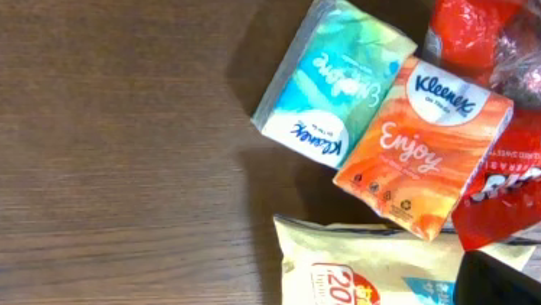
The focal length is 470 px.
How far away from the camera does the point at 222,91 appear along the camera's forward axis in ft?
0.80

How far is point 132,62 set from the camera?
8.94 inches

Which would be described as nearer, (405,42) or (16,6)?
(16,6)

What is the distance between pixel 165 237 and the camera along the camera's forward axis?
0.26 m

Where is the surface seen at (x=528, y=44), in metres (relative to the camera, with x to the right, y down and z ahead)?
(0.122, -0.052, 0.229)

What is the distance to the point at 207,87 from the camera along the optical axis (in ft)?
0.79

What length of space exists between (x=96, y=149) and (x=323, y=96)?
11.8cm

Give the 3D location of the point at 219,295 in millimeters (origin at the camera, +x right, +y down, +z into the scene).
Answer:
(-31, 83, 280)

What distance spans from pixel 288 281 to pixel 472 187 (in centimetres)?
10.5

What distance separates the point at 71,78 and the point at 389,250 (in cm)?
18.0

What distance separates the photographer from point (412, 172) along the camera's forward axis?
226 mm

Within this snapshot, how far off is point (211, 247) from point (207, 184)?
3.9 cm

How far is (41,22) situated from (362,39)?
0.503 ft

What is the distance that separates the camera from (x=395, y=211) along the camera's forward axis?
227 millimetres

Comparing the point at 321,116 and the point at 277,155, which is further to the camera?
the point at 277,155

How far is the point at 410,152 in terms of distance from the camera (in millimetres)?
228

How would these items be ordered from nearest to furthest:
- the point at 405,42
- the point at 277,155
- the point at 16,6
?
the point at 16,6, the point at 405,42, the point at 277,155

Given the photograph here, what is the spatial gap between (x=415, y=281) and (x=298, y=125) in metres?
0.10

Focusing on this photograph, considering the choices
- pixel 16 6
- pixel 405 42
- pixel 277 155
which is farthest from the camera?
pixel 277 155

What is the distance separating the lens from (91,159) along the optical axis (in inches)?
9.32

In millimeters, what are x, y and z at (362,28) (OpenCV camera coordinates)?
(43, -59, 224)

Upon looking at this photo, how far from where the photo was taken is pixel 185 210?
0.26m
